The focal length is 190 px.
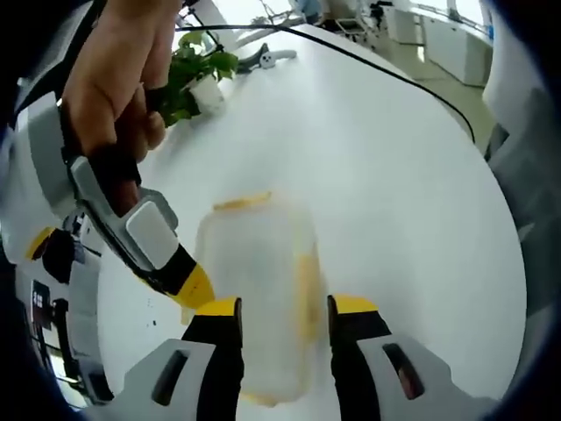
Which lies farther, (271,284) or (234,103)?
(234,103)

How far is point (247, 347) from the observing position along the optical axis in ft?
0.56

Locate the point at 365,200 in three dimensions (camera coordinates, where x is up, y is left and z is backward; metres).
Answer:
(0.012, -0.090, -0.198)

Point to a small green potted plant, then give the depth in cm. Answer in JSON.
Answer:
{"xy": [197, 74], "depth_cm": 35.6}

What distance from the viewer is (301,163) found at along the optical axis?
0.26m

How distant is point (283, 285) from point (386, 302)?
11.0 cm

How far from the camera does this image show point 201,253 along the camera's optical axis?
0.26 m

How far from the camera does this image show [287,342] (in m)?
0.16

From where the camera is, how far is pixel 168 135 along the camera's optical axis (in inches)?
22.79

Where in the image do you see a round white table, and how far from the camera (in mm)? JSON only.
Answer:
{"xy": [394, 219], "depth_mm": 175}

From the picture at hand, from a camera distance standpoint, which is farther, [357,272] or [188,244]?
[188,244]

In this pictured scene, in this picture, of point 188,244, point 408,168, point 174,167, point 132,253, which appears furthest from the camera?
point 174,167

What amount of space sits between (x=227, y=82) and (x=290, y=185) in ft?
2.08

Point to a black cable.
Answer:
(395, 75)

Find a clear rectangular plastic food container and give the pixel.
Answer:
[259, 289]

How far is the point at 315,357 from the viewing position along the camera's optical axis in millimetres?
144

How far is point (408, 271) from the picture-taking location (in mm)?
148

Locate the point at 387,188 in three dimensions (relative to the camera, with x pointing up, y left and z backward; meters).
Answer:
(0.027, -0.118, -0.193)

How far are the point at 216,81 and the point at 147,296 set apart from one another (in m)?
0.55

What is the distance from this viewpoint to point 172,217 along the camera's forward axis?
9.3 centimetres

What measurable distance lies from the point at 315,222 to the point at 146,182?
1.834 feet
